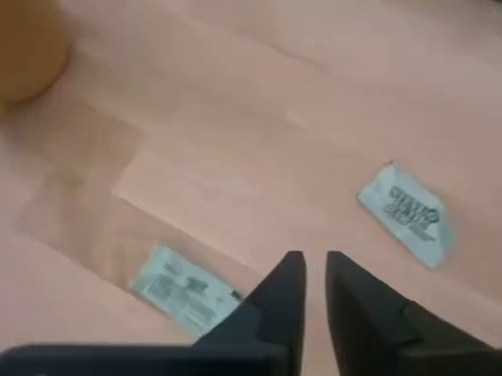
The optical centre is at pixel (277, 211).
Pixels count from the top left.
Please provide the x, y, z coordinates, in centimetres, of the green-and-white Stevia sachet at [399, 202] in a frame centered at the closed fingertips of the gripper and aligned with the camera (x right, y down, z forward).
(6.5, -2.4, 12.1)
